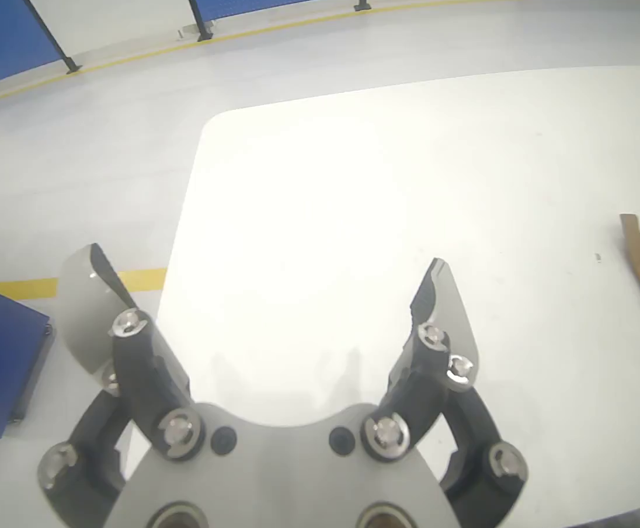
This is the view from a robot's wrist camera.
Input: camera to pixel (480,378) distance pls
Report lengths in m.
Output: ~0.247 m.
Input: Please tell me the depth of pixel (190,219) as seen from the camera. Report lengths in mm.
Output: ~375 mm.
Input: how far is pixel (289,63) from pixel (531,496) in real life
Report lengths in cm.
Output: ~245.6 cm.
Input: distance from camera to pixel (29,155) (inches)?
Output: ~73.3 in.
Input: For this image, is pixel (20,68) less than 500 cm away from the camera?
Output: Yes.
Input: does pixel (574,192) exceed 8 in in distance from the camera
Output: Yes.
